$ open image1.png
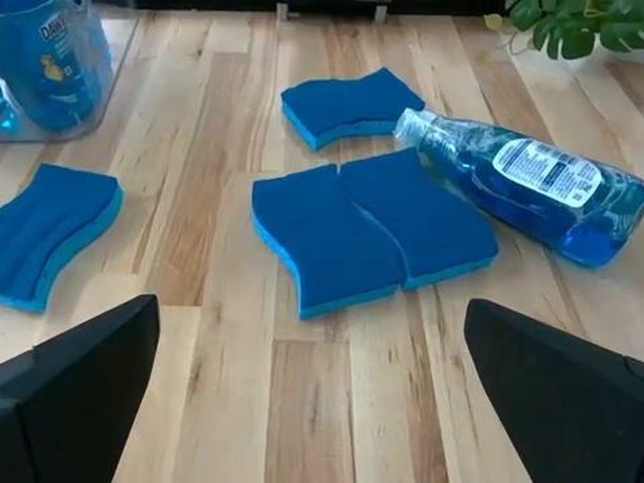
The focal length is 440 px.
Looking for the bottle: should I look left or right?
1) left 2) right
2)
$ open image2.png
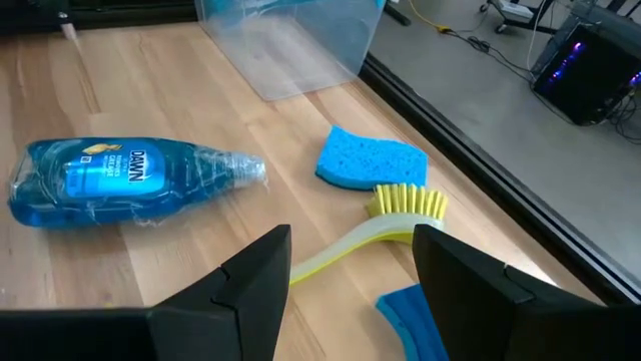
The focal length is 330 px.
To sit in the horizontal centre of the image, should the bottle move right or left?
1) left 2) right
2)
